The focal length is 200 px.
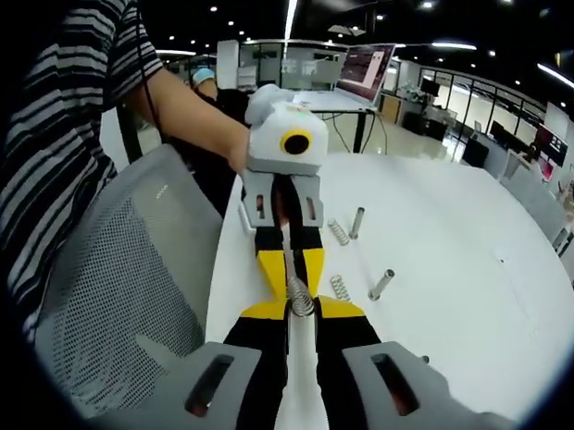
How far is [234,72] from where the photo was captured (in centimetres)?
394.0

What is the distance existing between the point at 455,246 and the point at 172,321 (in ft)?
1.618

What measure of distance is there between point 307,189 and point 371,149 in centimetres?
298.6

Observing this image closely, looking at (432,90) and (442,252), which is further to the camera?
(432,90)

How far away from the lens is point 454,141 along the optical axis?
11.071ft

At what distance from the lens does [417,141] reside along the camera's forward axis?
3.302 meters

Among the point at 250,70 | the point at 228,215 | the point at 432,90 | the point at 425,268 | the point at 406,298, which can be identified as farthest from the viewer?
the point at 250,70

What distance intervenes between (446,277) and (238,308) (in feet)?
1.072

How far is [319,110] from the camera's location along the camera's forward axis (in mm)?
501

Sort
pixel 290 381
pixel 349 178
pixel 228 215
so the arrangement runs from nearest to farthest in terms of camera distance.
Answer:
pixel 290 381 < pixel 228 215 < pixel 349 178

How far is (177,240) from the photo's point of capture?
0.809 feet

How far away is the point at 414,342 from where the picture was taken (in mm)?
168

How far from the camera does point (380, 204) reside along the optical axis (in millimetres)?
384

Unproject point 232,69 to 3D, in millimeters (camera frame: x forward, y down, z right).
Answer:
(3887, -3715, -1438)

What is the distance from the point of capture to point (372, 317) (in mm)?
207

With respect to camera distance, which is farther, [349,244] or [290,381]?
[349,244]

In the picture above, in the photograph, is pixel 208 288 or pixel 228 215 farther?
pixel 228 215

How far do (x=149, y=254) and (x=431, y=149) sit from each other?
441.1 cm

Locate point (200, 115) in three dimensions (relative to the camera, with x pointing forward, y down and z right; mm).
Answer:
(231, -140, -123)

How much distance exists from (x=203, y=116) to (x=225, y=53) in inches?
213.84

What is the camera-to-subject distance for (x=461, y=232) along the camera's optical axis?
12.15 inches

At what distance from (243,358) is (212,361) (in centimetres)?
1.1

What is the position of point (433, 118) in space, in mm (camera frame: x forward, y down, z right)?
(3419, -2407, 3610)
